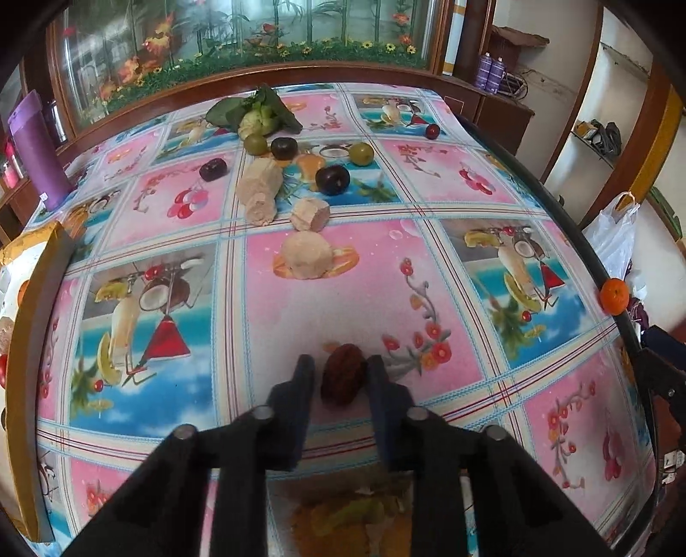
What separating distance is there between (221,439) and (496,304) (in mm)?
171

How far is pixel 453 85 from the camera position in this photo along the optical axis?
852mm

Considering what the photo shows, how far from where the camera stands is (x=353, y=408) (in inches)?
4.63

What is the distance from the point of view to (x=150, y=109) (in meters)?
0.69

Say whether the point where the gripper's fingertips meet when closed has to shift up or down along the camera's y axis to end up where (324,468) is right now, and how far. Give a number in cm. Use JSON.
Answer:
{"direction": "down", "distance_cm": 4.4}

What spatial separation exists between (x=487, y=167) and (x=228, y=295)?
0.32 metres

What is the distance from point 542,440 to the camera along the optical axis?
0.10 m

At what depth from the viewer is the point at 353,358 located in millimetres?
119

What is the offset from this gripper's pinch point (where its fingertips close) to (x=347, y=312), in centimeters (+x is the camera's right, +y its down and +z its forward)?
(0.5, -2.5, 1.5)

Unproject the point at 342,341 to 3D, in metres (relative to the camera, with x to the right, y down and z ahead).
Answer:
(0.002, 0.024, 0.136)

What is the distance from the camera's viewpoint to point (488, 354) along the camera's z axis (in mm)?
135

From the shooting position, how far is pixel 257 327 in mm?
137

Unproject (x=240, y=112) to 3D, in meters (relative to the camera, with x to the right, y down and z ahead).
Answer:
(-0.112, -0.209, 0.232)

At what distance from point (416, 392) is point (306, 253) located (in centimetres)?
9.6

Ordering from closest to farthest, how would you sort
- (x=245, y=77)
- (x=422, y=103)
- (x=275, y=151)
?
1. (x=275, y=151)
2. (x=422, y=103)
3. (x=245, y=77)

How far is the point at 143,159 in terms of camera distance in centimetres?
25.5

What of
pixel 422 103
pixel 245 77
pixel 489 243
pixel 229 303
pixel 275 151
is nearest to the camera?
pixel 229 303

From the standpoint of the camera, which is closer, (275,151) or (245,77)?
(275,151)

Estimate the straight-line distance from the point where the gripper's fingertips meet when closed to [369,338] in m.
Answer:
0.02

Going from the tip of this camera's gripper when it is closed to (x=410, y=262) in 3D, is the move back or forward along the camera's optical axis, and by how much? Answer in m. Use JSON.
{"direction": "forward", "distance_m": 0.037}

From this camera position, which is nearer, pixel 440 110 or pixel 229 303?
pixel 229 303

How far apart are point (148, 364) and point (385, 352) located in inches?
5.30

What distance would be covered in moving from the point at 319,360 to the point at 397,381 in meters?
0.04

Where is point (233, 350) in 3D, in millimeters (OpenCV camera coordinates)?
(-55, 29, 129)

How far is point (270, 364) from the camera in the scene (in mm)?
127

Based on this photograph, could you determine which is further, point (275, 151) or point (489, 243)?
point (275, 151)

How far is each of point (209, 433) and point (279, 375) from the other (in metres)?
0.06
